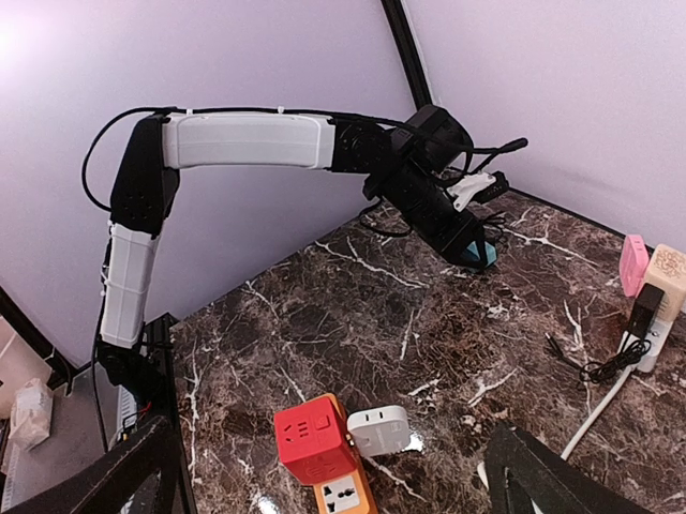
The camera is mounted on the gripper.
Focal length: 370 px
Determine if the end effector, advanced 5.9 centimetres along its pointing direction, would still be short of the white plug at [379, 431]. Yes.
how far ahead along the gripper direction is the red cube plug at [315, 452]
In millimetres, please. 126 millimetres.
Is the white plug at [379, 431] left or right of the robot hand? Right.
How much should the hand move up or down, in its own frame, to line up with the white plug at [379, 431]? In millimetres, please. 188 millimetres down.
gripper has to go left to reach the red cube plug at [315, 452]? Yes.
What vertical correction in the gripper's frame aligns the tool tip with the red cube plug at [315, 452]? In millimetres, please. 189 millimetres down.
